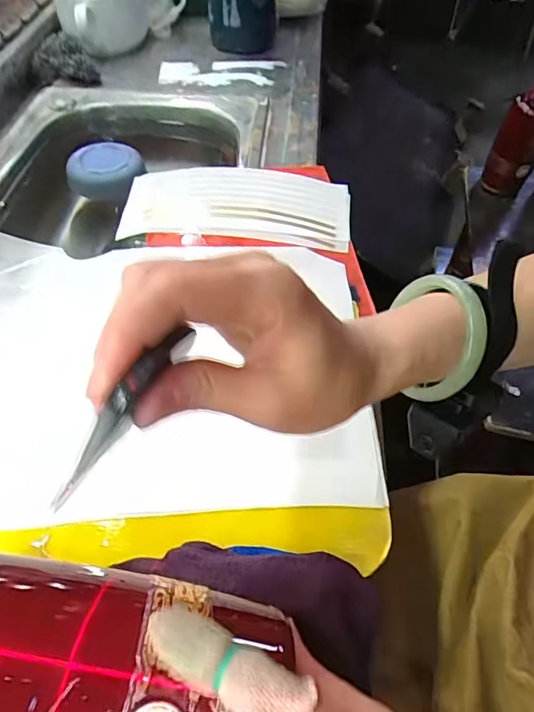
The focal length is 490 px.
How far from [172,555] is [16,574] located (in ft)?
0.303

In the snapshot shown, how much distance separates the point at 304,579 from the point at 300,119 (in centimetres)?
62.5

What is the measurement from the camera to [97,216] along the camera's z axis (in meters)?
0.659

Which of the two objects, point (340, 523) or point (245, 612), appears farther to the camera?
point (340, 523)

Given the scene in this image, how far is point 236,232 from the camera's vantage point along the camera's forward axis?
52.2cm

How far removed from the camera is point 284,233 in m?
0.523

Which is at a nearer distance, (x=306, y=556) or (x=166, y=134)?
(x=306, y=556)

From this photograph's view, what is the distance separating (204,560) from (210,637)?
0.094 meters

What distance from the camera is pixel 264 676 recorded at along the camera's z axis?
18.0 centimetres

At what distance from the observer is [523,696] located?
30.5 cm

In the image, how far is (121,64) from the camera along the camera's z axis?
83.9 centimetres

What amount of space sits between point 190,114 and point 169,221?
267mm

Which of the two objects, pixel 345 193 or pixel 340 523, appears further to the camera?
pixel 345 193

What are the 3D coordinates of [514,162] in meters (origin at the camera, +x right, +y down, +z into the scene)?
(0.464, -0.363, 0.913)

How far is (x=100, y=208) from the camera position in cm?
65.5

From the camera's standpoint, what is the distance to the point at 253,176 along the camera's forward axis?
0.583m

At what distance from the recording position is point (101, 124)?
72.5cm

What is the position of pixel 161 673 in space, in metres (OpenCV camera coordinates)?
(-0.041, 0.124, 0.190)

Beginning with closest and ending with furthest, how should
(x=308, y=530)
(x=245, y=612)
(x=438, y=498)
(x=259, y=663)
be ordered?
(x=259, y=663)
(x=245, y=612)
(x=308, y=530)
(x=438, y=498)

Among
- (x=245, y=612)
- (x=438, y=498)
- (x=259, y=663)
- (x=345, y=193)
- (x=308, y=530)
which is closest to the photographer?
(x=259, y=663)

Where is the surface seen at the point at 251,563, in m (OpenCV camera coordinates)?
(-0.009, 0.121, 0.285)

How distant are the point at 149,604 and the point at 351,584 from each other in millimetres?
128

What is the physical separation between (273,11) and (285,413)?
32.95 inches
